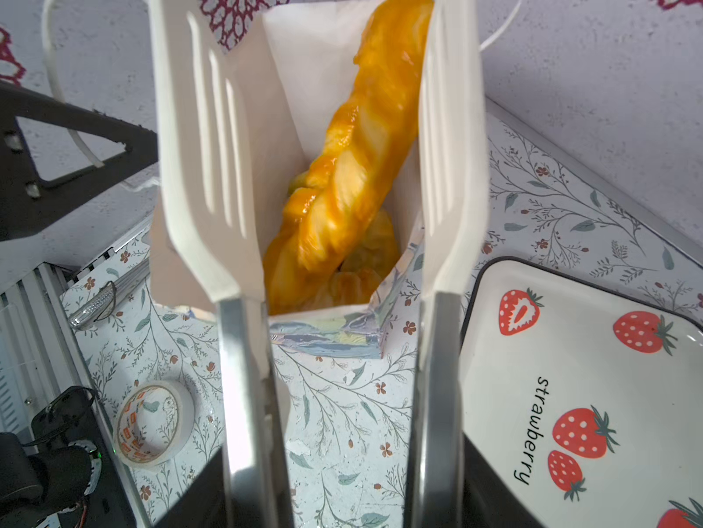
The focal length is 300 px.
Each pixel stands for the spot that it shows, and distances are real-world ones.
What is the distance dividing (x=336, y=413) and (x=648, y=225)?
18.80 inches

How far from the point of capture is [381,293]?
14.8 centimetres

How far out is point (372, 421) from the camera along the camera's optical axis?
14.22 inches

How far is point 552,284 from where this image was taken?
38.1 cm

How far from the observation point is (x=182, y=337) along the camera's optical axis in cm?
41.9

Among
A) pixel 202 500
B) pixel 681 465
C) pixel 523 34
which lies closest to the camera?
pixel 202 500

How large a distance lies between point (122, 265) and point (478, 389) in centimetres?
54.2

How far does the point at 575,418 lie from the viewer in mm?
338

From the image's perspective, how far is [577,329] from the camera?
0.364 meters

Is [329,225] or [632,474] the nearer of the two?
[329,225]

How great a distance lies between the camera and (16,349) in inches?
17.19

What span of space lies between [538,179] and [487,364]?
267 millimetres

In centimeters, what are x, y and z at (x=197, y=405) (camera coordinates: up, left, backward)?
(-17.4, 20.3, -38.8)

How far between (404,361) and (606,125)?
40.8cm

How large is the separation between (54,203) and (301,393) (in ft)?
1.011

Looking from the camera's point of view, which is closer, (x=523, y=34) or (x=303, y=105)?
(x=303, y=105)

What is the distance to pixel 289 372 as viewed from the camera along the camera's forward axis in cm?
38.9

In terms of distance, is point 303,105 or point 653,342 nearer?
point 303,105

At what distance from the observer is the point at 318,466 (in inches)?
13.90

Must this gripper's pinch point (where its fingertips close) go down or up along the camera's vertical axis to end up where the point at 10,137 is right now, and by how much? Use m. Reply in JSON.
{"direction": "up", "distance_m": 0.101}

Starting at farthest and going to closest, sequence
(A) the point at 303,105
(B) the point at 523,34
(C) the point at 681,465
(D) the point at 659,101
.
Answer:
(B) the point at 523,34
(D) the point at 659,101
(C) the point at 681,465
(A) the point at 303,105

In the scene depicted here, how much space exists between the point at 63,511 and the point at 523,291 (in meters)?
0.613

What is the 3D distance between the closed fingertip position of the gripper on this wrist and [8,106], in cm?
18.7

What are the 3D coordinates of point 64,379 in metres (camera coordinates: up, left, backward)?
(-0.154, 0.409, -0.417)

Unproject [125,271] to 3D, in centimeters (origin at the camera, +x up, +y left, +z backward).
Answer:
(-1.0, 35.2, -45.5)

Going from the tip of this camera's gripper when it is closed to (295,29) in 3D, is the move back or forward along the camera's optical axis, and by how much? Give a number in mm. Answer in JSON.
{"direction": "forward", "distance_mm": 119}

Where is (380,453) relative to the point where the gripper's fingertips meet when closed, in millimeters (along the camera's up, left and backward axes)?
(-159, -36, -255)
